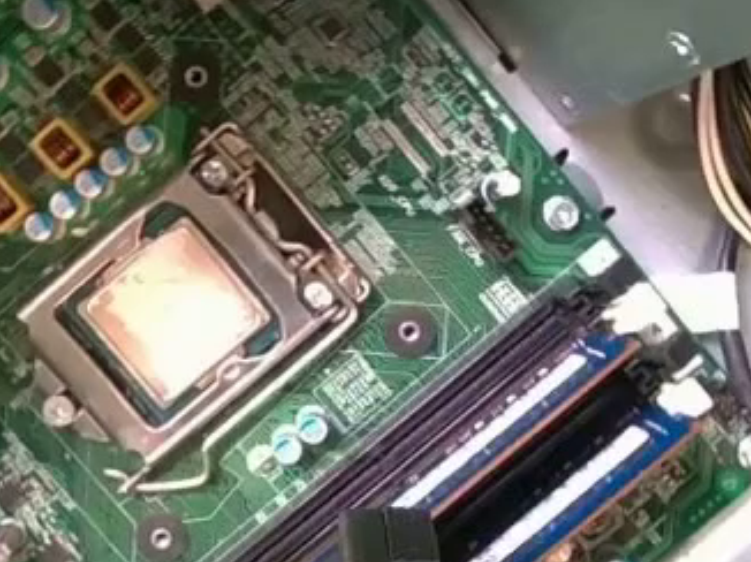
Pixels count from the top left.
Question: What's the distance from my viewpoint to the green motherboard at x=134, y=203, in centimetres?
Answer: 20.2 cm

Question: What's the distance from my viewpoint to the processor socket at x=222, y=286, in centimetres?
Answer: 20.3 cm

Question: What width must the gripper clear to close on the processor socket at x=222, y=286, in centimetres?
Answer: 6.7 cm

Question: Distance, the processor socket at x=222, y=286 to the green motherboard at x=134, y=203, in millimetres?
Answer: 27 mm

